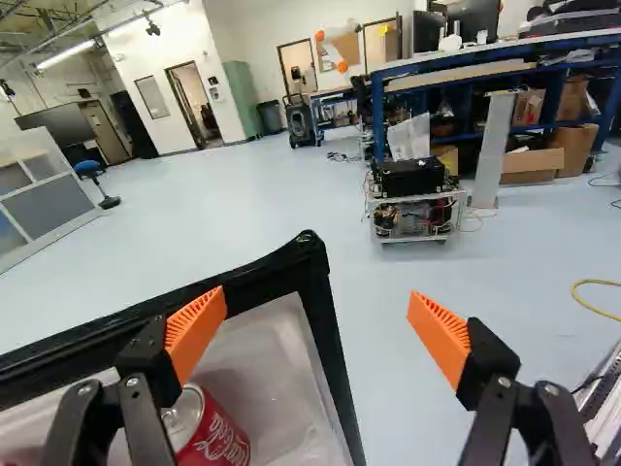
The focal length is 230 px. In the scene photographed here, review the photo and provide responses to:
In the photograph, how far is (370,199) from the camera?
4.393 feet

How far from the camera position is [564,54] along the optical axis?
1.592m

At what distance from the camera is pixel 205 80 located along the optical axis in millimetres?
5742

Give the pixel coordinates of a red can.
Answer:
[222, 439]

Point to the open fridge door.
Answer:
(312, 267)

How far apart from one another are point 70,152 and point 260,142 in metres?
4.953

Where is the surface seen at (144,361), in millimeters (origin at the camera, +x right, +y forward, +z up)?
(-79, 102, -52)

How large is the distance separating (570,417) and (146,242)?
2810 mm

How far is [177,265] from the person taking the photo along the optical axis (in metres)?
1.772

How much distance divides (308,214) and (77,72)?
903.4 cm

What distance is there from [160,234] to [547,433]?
282.7 cm

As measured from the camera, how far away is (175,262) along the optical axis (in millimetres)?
1813

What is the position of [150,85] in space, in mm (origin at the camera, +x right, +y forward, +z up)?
(-4533, 5970, 4231)

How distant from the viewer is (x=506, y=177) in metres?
1.974

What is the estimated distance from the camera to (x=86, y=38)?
17.437ft

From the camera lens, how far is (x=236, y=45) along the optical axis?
5857 mm

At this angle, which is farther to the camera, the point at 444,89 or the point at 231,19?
the point at 231,19

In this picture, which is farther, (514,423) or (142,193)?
(142,193)
